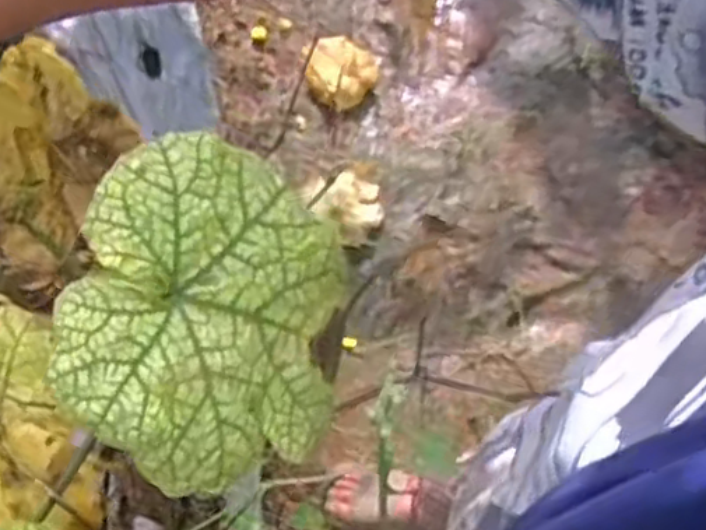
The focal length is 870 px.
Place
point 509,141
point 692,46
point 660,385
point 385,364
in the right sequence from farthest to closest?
1. point 509,141
2. point 385,364
3. point 692,46
4. point 660,385

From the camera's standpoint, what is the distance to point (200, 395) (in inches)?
11.65

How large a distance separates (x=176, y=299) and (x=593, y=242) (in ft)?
4.210

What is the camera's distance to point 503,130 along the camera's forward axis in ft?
5.059

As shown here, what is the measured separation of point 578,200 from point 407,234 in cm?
28.4

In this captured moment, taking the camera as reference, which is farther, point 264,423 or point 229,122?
point 229,122

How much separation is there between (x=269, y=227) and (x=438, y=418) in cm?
107.7

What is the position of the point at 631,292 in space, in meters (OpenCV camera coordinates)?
(0.434, 0.050, 1.479)

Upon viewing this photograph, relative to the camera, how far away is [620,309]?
1.469 meters

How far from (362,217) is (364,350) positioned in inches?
8.73

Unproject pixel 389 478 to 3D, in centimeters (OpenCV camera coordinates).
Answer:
(5.5, 32.4, 131.9)

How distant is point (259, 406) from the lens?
31.7 centimetres

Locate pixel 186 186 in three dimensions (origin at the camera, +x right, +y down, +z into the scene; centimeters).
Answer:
(-5.9, -2.8, 30.9)

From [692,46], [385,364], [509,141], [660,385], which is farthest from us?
[509,141]

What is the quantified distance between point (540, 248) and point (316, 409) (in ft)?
3.981

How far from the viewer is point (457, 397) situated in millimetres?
1377

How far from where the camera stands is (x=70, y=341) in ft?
0.902

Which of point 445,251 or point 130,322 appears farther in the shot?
point 445,251

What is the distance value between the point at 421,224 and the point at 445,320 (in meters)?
0.167

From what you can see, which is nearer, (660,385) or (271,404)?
(660,385)

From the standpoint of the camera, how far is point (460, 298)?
4.787 feet

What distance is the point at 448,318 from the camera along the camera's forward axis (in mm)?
1446

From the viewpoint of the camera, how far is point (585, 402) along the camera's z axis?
0.297 metres
